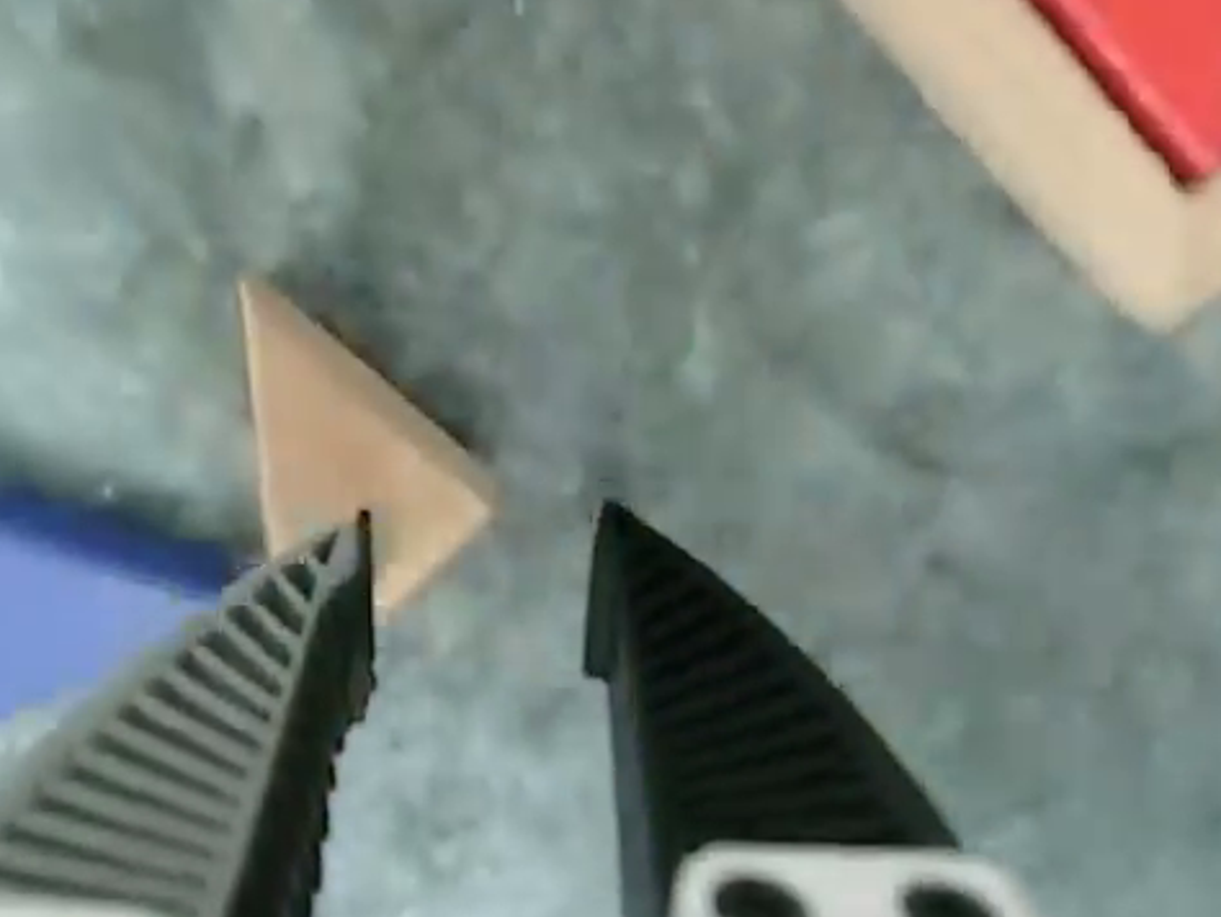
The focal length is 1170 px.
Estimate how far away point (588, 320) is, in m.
0.118
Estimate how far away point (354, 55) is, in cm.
10.8
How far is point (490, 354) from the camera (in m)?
0.119
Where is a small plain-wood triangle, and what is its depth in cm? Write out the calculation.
Pixel: (346, 446)
Endpoints: (264, 517), (382, 381)
Span in the image = sqrt((382 - 264)**2 + (517 - 381)**2) = 180 px
Real span ~ 1.9 cm
Distance = focal length * real span / span in the image = 1170 * 1.9 / 180 = 12.3 cm
